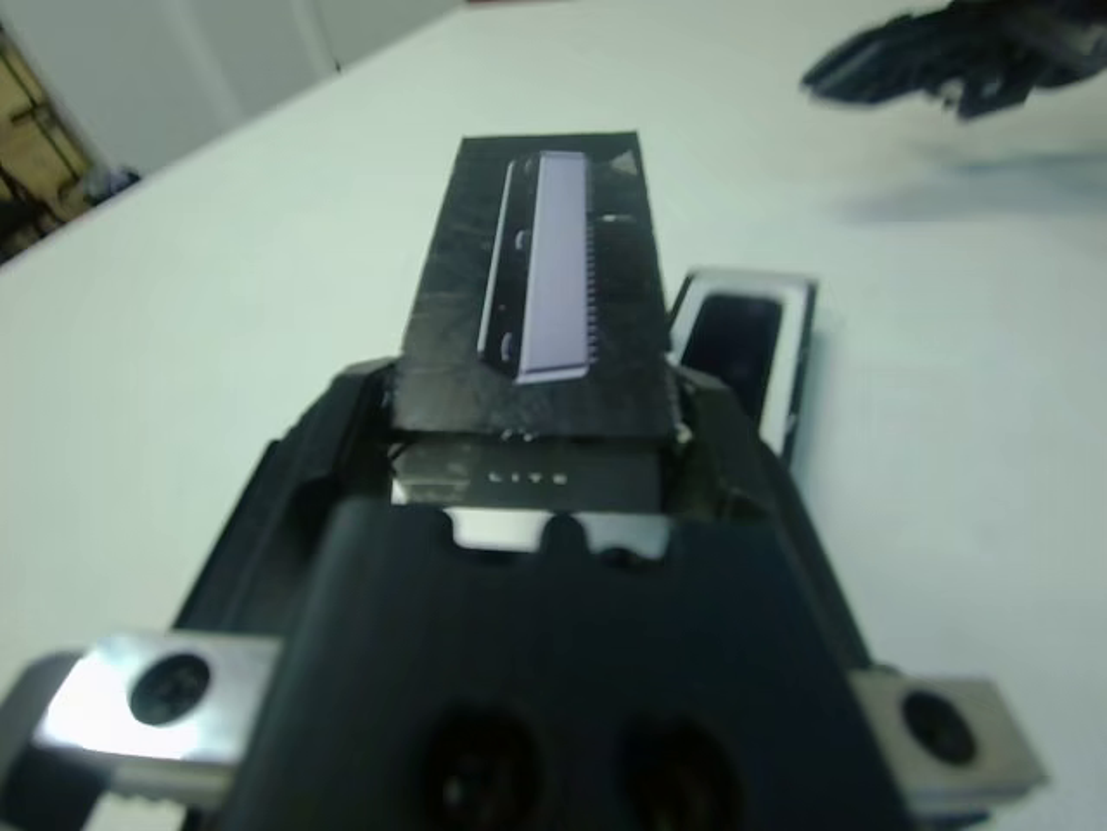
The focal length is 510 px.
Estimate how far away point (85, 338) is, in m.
0.31
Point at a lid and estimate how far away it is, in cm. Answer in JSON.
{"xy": [554, 286], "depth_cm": 11.2}
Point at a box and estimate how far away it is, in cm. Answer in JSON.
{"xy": [794, 371], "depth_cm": 17.7}
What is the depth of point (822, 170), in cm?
30.6
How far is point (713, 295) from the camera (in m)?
0.21
